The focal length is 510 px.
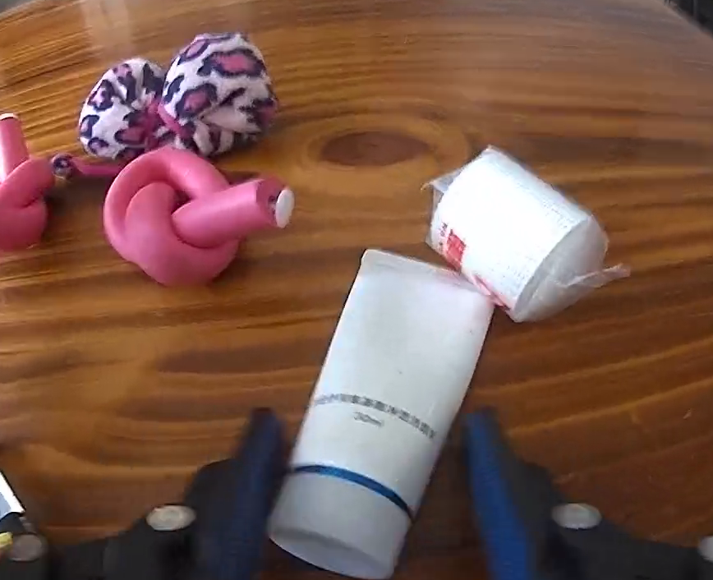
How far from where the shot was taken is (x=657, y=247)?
17.2 centimetres

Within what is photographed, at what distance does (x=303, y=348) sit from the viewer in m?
0.150

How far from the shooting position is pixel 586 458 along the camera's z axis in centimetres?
12.4

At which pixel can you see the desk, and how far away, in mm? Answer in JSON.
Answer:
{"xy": [669, 223], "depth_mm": 180}

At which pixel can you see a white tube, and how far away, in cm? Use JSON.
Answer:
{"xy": [390, 428], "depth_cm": 11.0}

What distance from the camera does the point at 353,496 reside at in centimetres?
9.9

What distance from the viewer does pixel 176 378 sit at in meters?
0.145

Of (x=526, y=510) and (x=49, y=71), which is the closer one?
(x=526, y=510)

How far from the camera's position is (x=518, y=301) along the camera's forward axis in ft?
0.460

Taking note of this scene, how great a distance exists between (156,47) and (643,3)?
0.425 meters

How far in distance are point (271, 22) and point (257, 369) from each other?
26.6 cm

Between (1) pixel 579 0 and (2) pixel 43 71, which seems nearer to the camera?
(2) pixel 43 71

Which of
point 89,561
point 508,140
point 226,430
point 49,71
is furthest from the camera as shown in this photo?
point 49,71

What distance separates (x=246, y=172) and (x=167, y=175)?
3.7 centimetres

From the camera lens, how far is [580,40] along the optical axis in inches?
11.47

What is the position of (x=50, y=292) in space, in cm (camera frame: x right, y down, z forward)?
(-11.6, 0.1, 16.8)

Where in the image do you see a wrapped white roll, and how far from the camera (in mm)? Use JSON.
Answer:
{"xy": [513, 239], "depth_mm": 140}

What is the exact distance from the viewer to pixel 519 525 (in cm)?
7.4

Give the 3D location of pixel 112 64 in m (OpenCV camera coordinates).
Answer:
(-0.166, -0.152, 0.291)

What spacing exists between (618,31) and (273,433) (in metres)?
0.372
